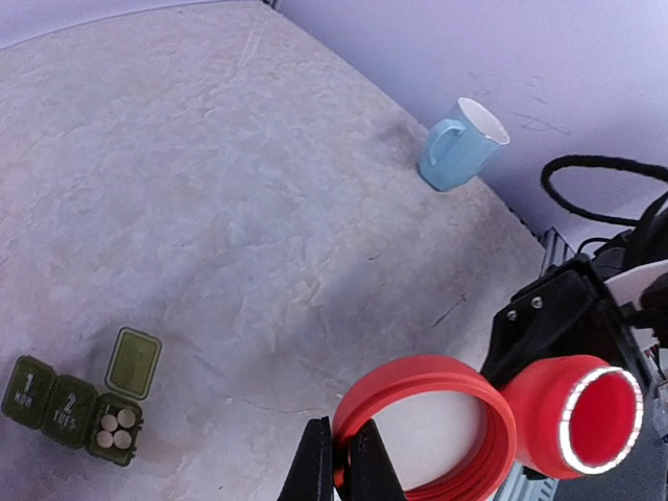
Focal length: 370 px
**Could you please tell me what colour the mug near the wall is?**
The mug is light blue on the outside.

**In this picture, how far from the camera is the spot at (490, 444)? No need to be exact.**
9 centimetres

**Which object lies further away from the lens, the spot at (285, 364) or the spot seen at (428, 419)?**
The spot at (285, 364)

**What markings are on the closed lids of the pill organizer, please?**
The closed lids are marked with the numbers 1 and 2, each with a short day label beneath.

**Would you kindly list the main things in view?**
A mug, a pill organizer with pills, a pale tabletop, and a gripper with red rings.

